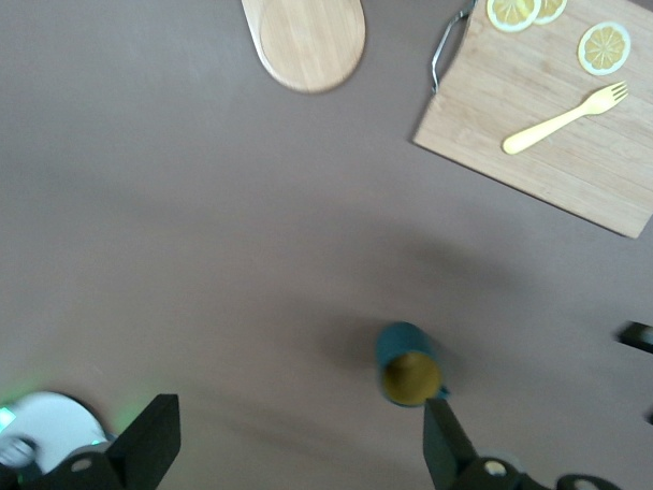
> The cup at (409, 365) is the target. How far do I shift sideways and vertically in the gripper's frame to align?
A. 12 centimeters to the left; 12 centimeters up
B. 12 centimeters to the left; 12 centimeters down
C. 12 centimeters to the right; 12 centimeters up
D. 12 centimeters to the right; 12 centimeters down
D
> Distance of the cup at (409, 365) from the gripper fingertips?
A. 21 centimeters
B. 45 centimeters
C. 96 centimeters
B
